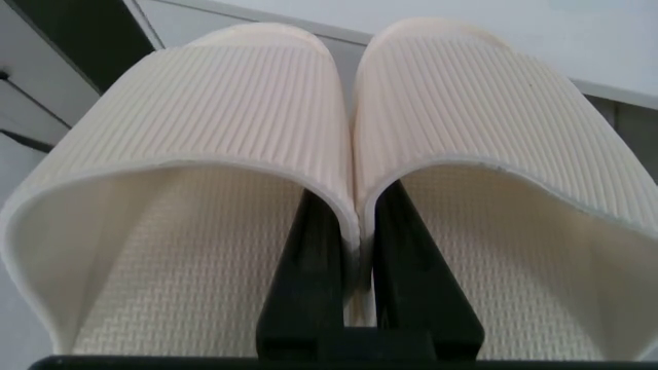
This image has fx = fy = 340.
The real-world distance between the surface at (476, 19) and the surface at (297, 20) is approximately 174 mm.
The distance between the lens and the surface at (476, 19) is 323 mm.
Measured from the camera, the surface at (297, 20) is 327 mm away.
